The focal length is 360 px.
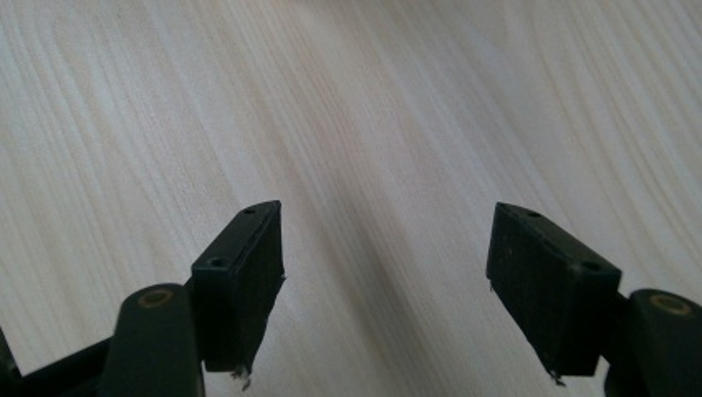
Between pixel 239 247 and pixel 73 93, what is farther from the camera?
pixel 73 93

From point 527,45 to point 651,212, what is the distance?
9.3cm

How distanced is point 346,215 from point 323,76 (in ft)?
0.201

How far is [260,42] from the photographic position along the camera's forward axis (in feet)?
0.513

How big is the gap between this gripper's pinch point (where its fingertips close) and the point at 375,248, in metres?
0.044

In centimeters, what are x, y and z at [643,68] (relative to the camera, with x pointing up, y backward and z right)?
(5.9, -16.3, 13.3)

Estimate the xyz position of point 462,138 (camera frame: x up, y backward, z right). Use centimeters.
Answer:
(2.6, -15.8, 4.9)

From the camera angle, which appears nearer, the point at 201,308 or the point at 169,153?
the point at 201,308

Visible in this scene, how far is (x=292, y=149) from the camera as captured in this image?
15.4cm

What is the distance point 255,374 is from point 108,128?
12.1cm

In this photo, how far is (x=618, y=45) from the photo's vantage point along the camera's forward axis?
163 millimetres

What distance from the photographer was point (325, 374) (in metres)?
0.150

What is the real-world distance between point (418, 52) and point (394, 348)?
0.129m

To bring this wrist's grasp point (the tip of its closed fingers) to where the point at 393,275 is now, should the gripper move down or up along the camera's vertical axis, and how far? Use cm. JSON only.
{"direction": "down", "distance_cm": 2.6}

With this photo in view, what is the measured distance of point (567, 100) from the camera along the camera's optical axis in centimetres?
16.1

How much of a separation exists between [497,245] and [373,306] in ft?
0.222

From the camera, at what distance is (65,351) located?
145 mm

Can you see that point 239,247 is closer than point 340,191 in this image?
Yes

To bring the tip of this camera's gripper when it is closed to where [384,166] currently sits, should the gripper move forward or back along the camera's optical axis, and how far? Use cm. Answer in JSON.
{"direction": "forward", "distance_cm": 4.3}

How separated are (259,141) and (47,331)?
0.116 meters

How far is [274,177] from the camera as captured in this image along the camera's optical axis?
15.4cm

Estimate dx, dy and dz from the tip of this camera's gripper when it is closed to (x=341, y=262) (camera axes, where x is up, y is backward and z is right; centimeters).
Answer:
(-2.1, -4.0, -1.2)

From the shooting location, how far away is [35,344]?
145mm

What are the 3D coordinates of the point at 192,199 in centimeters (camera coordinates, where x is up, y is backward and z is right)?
(0.0, -15.2, -6.7)

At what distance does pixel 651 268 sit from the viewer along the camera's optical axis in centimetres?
15.8
